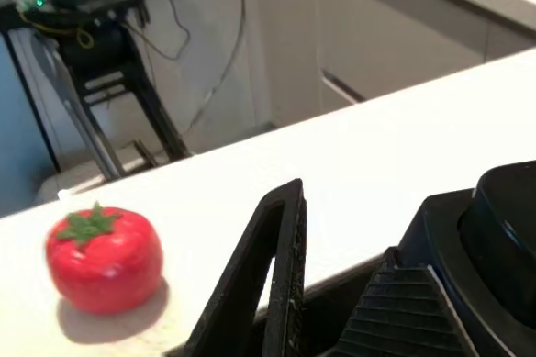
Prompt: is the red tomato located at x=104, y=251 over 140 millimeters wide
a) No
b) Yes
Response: a) No

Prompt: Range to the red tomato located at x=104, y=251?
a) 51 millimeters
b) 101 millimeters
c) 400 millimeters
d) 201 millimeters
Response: c) 400 millimeters

